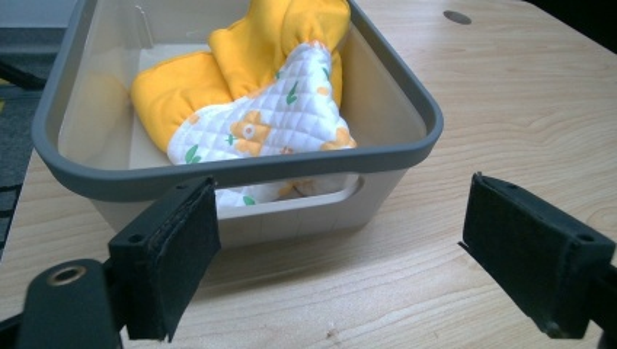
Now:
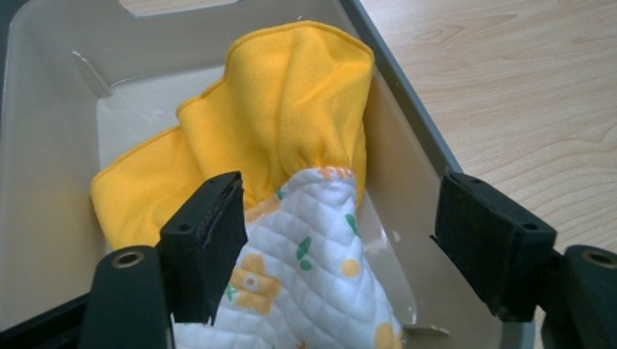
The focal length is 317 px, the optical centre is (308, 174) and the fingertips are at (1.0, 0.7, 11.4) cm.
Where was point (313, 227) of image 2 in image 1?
[300, 75]
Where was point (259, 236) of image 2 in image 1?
[259, 101]
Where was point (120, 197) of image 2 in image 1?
[155, 86]
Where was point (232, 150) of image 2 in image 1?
[245, 59]
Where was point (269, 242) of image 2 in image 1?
[267, 101]
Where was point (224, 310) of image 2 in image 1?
[225, 155]
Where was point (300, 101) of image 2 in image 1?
[299, 10]
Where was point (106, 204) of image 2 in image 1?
[144, 90]
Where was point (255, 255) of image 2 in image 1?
[255, 111]
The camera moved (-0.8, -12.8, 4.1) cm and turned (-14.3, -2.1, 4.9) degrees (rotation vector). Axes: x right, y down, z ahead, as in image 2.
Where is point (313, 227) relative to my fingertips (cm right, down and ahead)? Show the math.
In image 1: (300, 75)
Lens distortion: small
Without the rotation = (300, 75) rotated by (14.3, 2.1, -4.9) degrees = (298, -20)
Shift in y = -20 − 227 = -247 px
Pixels from centre = -20 − 174 = -194 px
Depth = (focal length × move down − pixels from centre × move ahead) ÷ shift = (317 × (-12.8) − (-194) × 4.1) ÷ (-247) = (-4057.6 − (-795.4)) ÷ (-247) = -3262.2 ÷ (-247) = 13.2 cm
Right of the camera = (x − centre x) × depth ÷ focal length = (313 − 308) × 13.2 ÷ 317 = 0.2 cm
Down from the camera = (y − centre y) × depth ÷ focal length = (227 − 174) × 13.2 ÷ 317 = 2.2 cm
Offset = (right, down, depth) − fingertips = (0.2, 2.2, 13.2) − (1.0, 0.7, 11.4) = (-0.8, 1.5, 1.8) cm
Between the fingers? no
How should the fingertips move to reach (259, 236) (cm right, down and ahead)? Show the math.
In image 1: (259, 101)
Lens distortion: small
Without the rotation = (259, 101) rotated by (14.3, 2.1, -4.9) degrees = (257, 16)
Shift in y = 16 − 236 = -220 px
Pixels from centre = 16 − 174 = -158 px
Depth = (focal length × move down − pixels from centre × move ahead) ÷ shift = (317 × (-12.8) − (-158) × 4.1) ÷ (-220) = (-4057.6 − (-647.8)) ÷ (-220) = -3409.8 ÷ (-220) = 15.5 cm
Right of the camera = (x − centre x) × depth ÷ focal length = (259 − 308) × 15.5 ÷ 317 = -2.4 cm
Down from the camera = (y − centre y) × depth ÷ focal length = (236 − 174) × 15.5 ÷ 317 = 3.0 cm
Offset = (right, down, depth) − fingertips = (-2.4, 3.0, 15.5) − (1.0, 0.7, 11.4) = (-3.4, 2.3, 4.1) cm
Between the fingers? no
